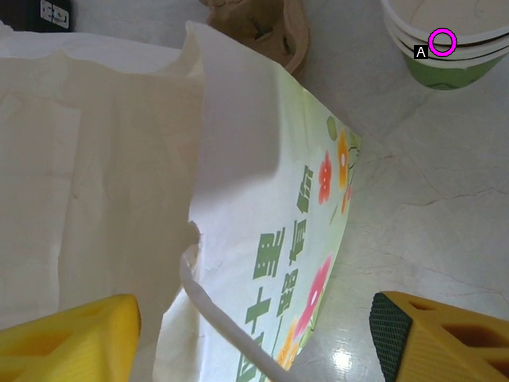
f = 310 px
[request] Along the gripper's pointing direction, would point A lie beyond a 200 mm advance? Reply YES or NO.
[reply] NO.
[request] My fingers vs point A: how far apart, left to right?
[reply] 91 mm to the right to line up with point A.
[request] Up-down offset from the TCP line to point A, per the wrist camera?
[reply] Around 72 mm up, I think.
